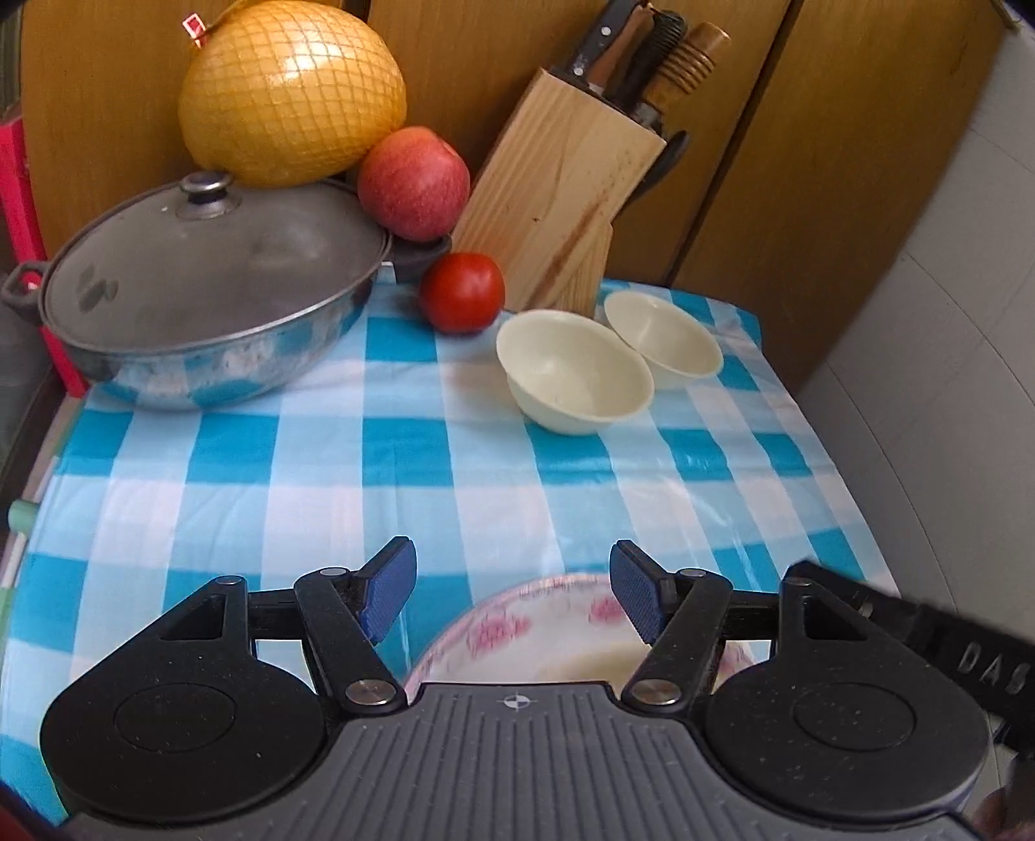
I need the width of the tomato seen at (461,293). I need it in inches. Around 2.7 in.
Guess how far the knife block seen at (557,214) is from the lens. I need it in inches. Around 14.0 in.
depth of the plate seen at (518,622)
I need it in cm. Around 19.5 cm.
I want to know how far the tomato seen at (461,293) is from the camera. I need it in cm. Around 34.8 cm.
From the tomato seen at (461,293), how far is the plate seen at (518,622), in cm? Around 24.4 cm.
